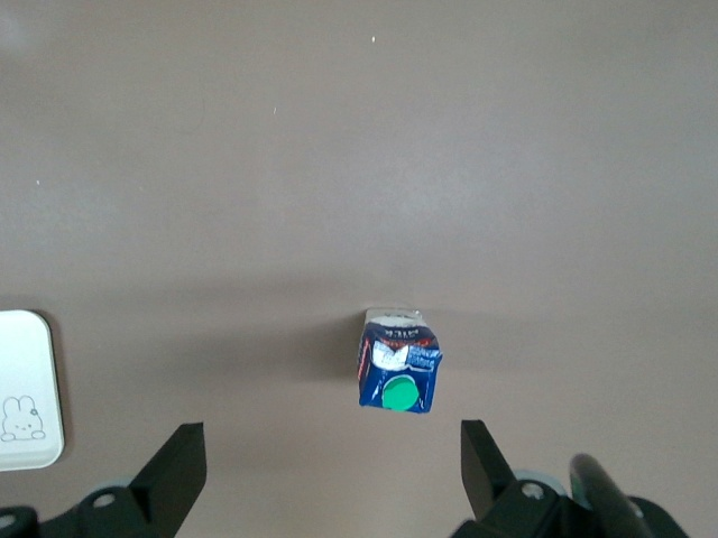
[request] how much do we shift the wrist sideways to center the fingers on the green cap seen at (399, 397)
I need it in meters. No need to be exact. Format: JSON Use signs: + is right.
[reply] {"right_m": 0.05}
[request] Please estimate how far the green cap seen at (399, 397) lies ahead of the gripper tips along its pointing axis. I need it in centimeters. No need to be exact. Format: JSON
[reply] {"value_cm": 23}
